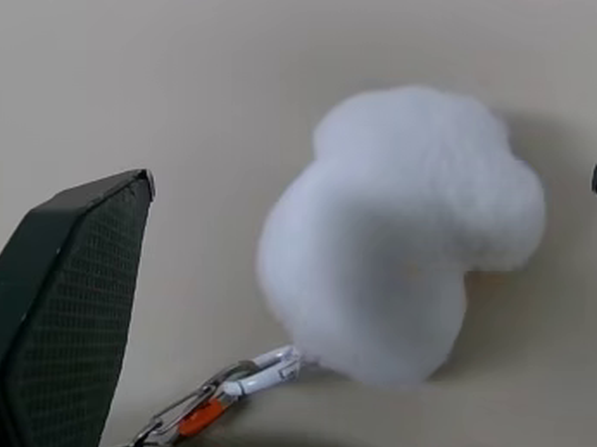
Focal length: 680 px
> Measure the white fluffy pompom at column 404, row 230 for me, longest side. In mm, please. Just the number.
68
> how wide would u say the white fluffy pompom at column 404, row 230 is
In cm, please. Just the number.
4.4
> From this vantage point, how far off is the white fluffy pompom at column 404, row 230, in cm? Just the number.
14.4
